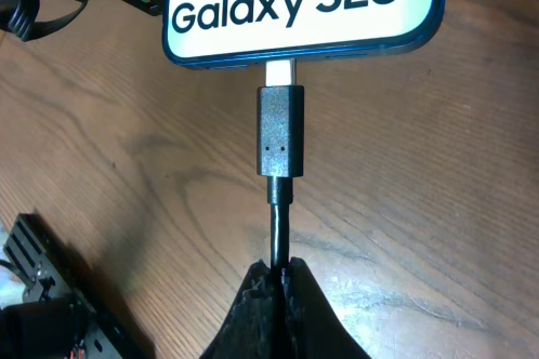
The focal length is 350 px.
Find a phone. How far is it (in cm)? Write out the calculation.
Position in the image: (248, 16)
Edge pixels: (163, 18), (442, 18)
Span in the image = 442 - 163 = 279 px
True span ≈ 7.2 cm
Distance = focal length * true span / span in the image = 350 * 7.2 / 279 = 9.0 cm
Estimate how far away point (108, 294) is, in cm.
38.9
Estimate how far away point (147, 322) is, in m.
0.353
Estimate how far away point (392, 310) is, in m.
0.241
